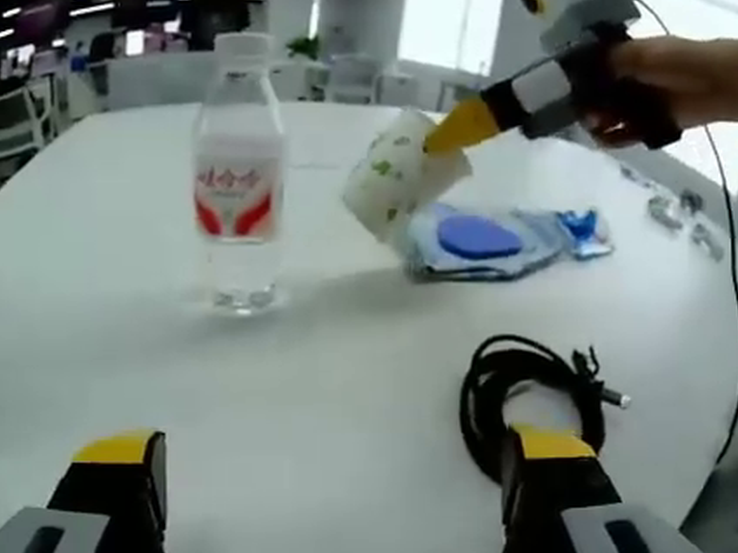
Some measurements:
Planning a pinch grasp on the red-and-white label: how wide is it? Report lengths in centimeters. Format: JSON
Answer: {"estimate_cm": 4.8}
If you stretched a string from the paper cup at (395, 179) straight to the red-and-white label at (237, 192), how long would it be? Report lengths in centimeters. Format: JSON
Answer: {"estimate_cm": 10.0}
